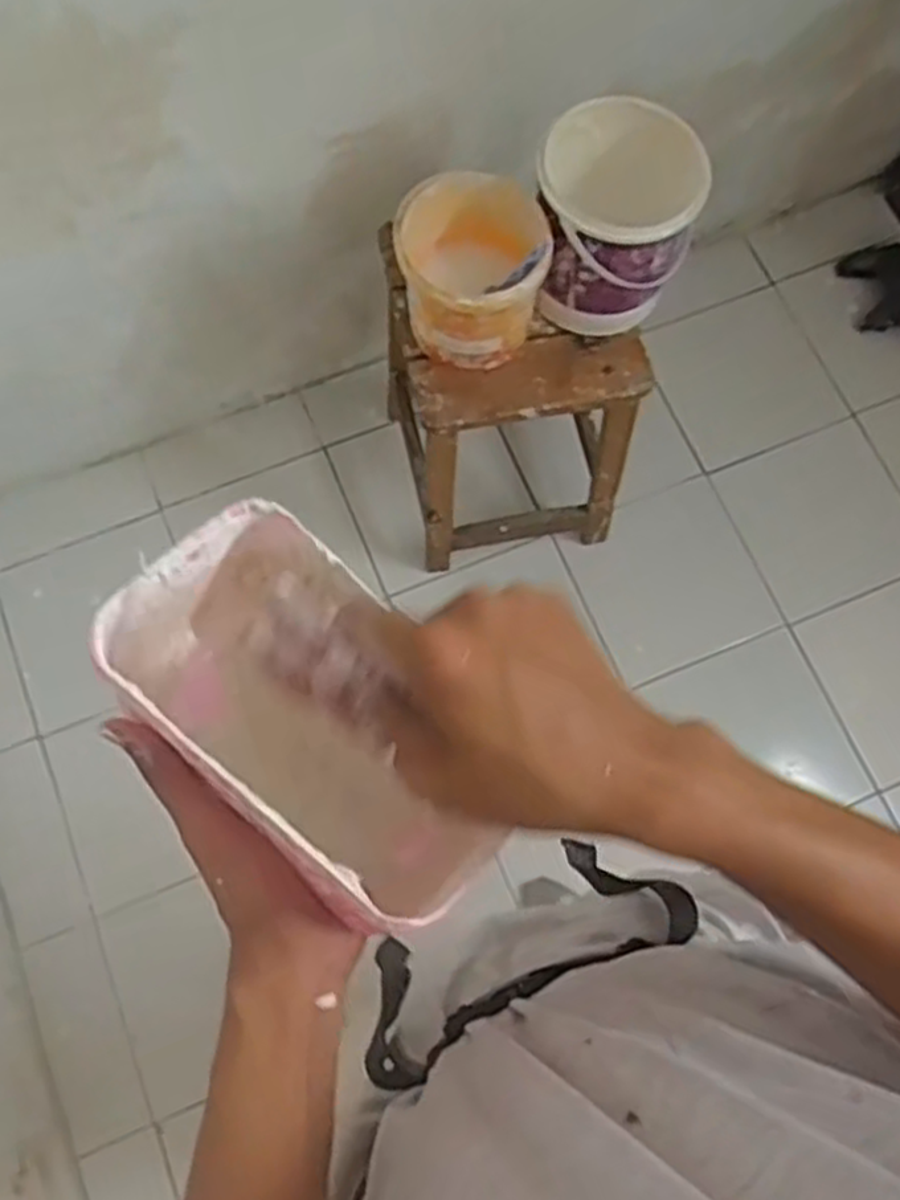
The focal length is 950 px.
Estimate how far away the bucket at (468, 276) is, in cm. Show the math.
Opposite edges: (472, 171), (472, 369)
Physical span ≈ 22.3 cm
Span in the image = 369 − 171 = 198 px
Distance = focal length × physical span ÷ span in the image = 950 × 22.3 ÷ 198 = 107.0 cm
